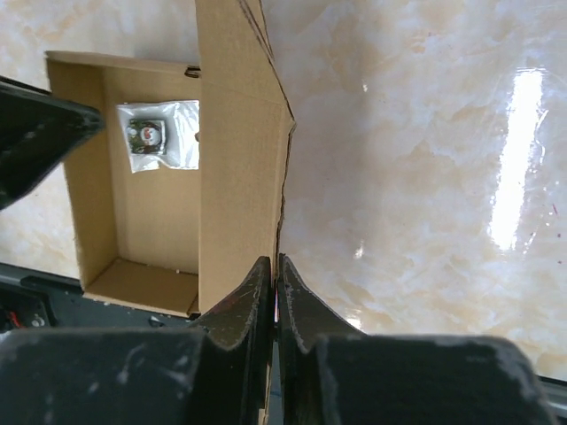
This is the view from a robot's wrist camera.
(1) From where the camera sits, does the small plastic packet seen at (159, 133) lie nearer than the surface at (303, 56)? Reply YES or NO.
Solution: NO.
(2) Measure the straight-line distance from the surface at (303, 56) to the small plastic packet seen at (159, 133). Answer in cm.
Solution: Approx. 11.9cm.
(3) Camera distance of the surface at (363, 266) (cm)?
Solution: Approx. 25.9cm.
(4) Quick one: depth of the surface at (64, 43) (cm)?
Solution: Approx. 28.9cm.
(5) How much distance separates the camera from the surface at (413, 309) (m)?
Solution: Approx. 0.257m.
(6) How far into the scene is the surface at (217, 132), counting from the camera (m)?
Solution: Approx. 0.198m.
